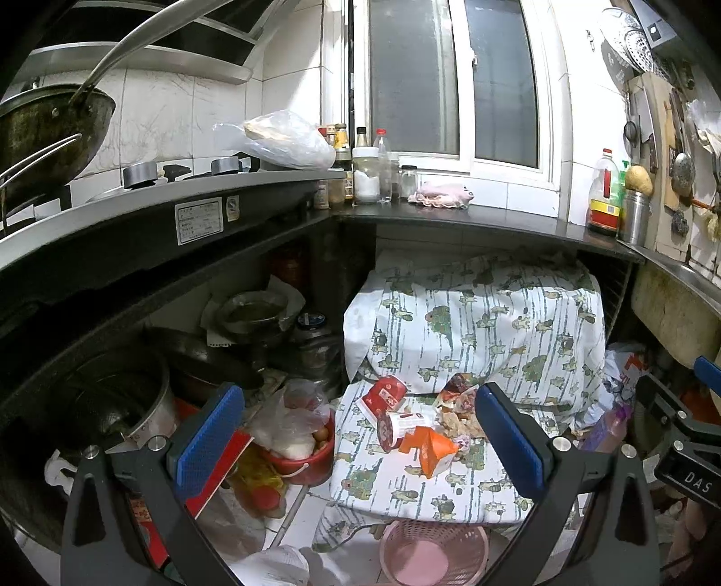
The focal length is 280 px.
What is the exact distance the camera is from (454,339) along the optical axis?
66.3cm

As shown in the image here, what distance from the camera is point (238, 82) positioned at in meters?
0.650

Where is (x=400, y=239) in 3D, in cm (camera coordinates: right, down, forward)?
(13.7, -21.9, 92.2)

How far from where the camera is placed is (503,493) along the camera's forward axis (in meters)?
0.418

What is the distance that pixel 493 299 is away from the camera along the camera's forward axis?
622 mm

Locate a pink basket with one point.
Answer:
(433, 552)

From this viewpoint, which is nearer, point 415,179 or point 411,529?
point 411,529

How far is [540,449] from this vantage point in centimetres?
6.3

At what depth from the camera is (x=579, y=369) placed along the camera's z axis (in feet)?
1.751

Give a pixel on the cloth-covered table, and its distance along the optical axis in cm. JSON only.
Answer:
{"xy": [451, 492], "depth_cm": 44.4}

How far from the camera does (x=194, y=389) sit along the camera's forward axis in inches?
19.24

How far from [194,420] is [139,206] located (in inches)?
6.36

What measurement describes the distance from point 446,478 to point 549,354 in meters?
0.372

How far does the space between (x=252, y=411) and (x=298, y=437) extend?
139 millimetres

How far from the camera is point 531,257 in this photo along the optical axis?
731mm

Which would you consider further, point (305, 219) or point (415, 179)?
point (415, 179)

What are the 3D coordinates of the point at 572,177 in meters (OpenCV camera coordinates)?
(0.685, -0.409, 0.630)

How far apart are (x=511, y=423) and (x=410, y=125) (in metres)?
1.055

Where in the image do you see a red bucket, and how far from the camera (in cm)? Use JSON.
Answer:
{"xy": [300, 462], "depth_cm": 60.1}

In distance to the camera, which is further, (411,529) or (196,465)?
(411,529)
